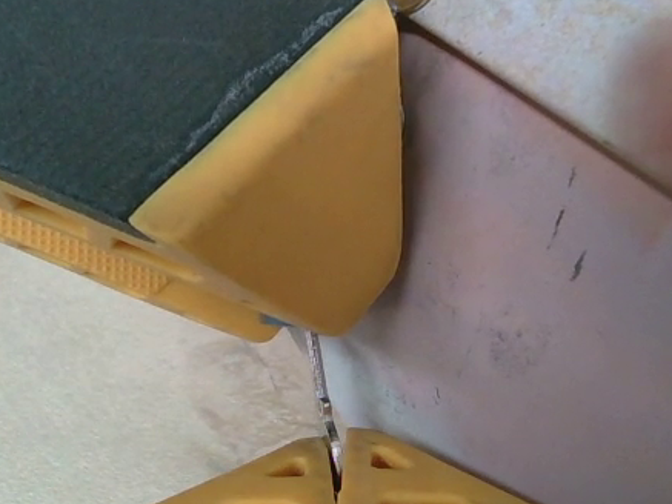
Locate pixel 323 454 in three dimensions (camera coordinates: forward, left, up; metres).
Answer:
(0.085, 0.002, -0.029)

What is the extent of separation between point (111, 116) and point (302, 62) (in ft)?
0.058

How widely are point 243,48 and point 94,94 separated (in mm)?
13

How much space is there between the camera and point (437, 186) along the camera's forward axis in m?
0.073

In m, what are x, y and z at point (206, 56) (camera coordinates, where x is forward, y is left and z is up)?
(0.053, 0.011, 0.017)

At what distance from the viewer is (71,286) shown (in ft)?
0.704

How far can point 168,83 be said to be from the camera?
52 mm

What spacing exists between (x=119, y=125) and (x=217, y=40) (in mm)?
11

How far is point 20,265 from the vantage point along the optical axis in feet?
0.723

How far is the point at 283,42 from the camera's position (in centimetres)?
5.5

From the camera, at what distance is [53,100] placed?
1.91 inches

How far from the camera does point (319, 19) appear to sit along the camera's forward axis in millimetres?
56

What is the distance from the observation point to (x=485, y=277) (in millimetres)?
70

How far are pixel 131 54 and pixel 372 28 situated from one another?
0.023 m

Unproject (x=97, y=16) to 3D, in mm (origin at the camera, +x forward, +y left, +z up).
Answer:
(49, 20, 19)

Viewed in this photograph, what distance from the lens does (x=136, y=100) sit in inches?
2.02
